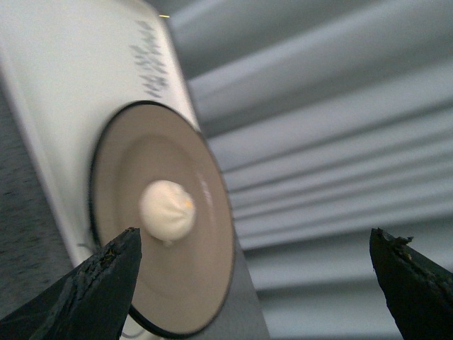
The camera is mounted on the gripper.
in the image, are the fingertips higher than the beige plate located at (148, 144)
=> no
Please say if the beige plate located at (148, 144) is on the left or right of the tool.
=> left
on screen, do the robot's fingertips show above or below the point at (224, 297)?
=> above
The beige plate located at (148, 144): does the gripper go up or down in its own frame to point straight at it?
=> down
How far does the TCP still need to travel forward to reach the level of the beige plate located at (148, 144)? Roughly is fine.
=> 17 centimetres
